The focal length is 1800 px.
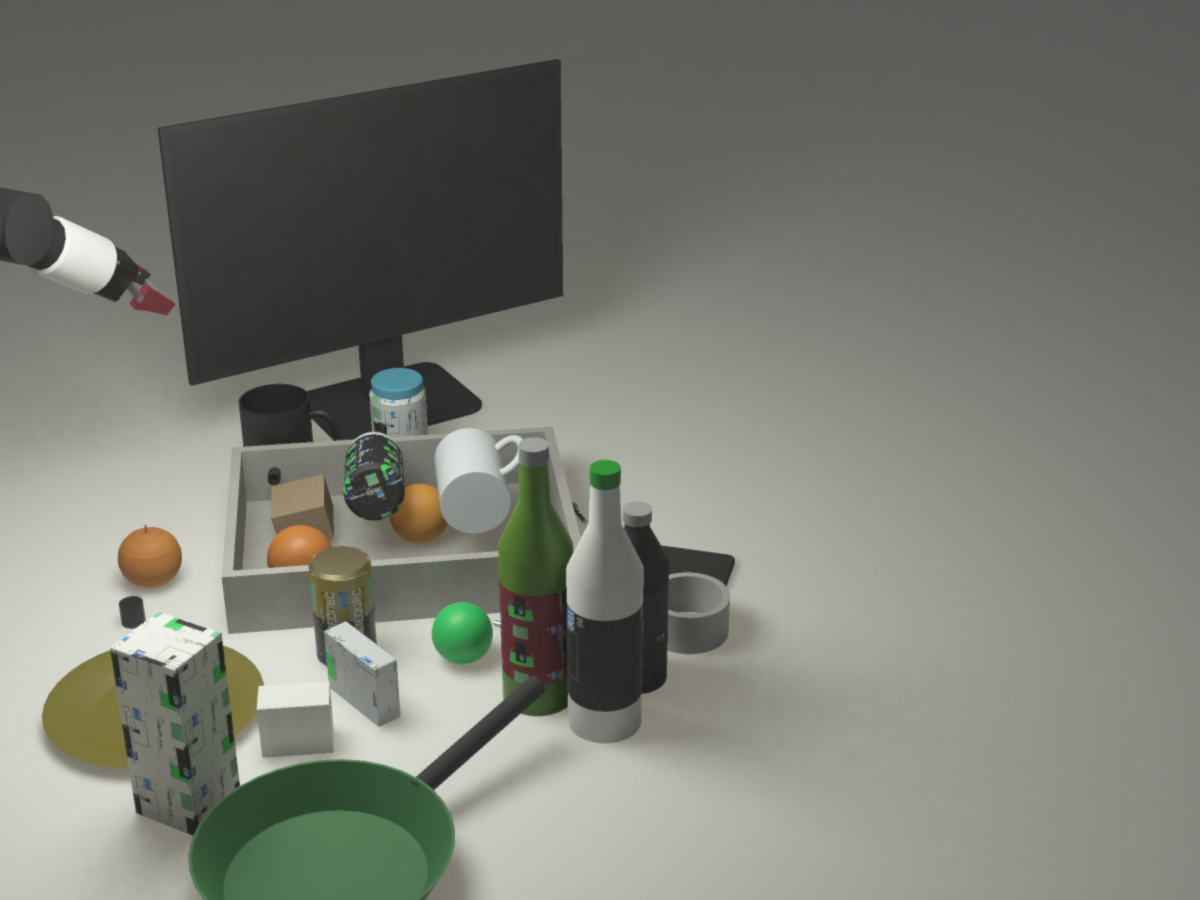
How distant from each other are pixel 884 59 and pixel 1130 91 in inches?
21.01

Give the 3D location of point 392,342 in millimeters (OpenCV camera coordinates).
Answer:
(-284, -147, 2458)

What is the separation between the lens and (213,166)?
86.79 inches

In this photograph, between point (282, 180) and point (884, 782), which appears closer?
point (884, 782)

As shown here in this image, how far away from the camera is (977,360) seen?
2.618m

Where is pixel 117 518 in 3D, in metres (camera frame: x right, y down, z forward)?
(-0.597, 0.085, 2.224)

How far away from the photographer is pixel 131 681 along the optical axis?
1648 mm

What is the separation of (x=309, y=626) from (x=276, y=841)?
362 millimetres

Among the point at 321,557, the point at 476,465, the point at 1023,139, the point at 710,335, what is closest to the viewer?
the point at 321,557

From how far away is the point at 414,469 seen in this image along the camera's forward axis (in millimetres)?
2265

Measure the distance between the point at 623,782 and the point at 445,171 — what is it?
3.112 ft

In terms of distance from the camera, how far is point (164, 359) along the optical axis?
2.621 m

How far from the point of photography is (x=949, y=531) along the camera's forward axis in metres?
2.197

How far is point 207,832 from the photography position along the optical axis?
1656 millimetres

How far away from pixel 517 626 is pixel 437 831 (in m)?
0.241

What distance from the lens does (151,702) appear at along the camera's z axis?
1648mm

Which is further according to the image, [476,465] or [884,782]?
[476,465]
